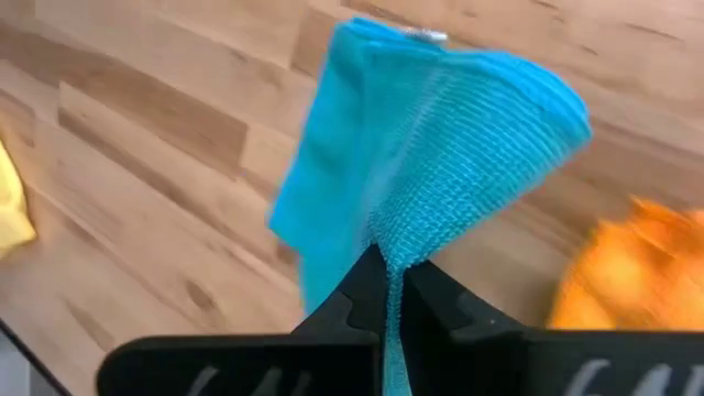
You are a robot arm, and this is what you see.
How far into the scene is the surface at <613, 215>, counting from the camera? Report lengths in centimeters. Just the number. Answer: 16.1
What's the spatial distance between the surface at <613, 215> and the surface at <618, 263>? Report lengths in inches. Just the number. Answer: 1.0
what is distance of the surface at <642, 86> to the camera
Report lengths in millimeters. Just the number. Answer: 149
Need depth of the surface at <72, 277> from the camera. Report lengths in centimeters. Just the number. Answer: 38.1
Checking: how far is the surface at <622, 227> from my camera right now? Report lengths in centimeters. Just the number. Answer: 15.6
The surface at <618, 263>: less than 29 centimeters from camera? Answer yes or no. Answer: yes
